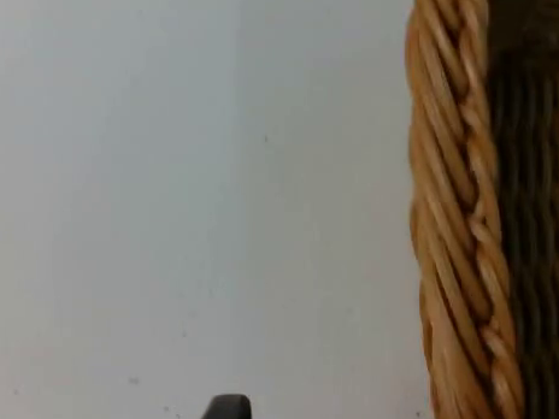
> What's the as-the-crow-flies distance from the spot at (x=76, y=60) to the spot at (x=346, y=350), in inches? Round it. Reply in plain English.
The vector from the spot at (x=76, y=60) to the spot at (x=346, y=350) has a length of 4 in.
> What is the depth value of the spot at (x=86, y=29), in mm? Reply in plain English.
The depth of the spot at (x=86, y=29) is 200 mm.
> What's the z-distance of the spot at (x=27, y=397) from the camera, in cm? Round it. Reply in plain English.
The spot at (x=27, y=397) sits 18 cm from the camera.
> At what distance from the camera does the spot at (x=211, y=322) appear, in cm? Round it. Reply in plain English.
The depth of the spot at (x=211, y=322) is 19 cm.
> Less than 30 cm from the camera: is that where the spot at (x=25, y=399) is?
Yes.
